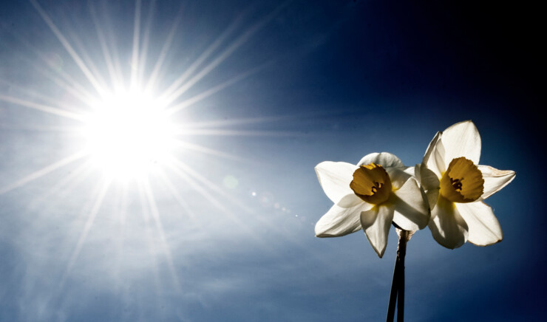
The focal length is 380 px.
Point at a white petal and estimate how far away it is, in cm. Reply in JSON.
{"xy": [447, 224], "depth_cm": 23.0}
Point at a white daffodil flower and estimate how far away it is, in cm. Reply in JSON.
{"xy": [460, 187], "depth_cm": 23.8}
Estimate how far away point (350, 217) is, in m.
0.250
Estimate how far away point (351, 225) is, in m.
0.245
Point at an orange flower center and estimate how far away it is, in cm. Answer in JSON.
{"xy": [462, 181], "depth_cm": 24.2}
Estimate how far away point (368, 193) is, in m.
0.247
